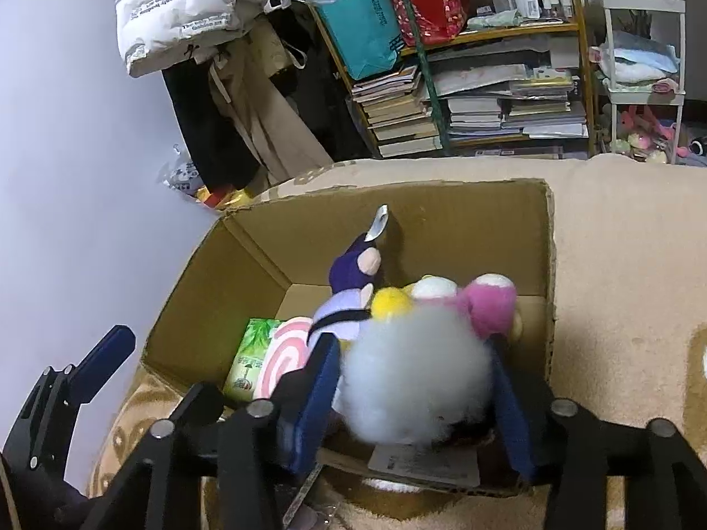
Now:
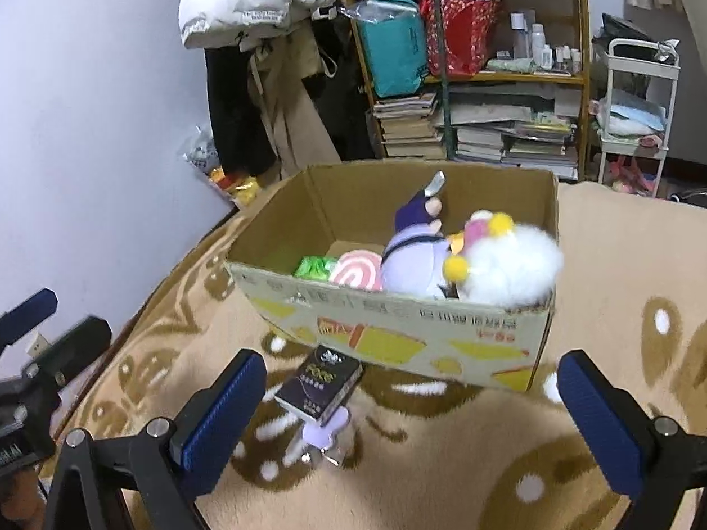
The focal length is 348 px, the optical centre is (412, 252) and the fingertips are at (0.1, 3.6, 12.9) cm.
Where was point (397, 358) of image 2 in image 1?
[356, 457]
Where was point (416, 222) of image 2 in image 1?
[346, 287]
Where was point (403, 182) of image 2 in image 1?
[344, 220]
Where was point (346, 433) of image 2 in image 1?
out of view
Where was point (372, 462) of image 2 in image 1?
out of view
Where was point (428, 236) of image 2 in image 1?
[355, 310]
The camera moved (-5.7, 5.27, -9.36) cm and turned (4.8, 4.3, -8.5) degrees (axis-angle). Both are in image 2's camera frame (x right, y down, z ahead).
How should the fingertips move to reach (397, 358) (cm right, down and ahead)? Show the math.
Match in image 1: (356, 457)
Lens distortion: too large to triangulate
Depth by eye: about 26.1 cm
Right of the camera: about -1.1 cm
Down from the camera: about 8.2 cm
From the fingertips = (right, down, depth) - fingertips = (-1.1, 8.2, 26.1) - (0.1, 3.6, 12.9) = (-1.2, 4.6, 13.2) cm
If I closed now, would that point be between the fingertips? no
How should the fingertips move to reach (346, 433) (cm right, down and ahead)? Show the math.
Match in image 1: out of view, so can't triangulate
Depth by eye: about 24.9 cm
Right of the camera: about -5.2 cm
Down from the camera: about 14.6 cm
From the fingertips = (right, down, depth) - fingertips = (-5.2, 14.6, 24.9) - (0.1, 3.6, 12.9) = (-5.3, 11.0, 12.0) cm
If I closed now, would that point be between the fingertips? no
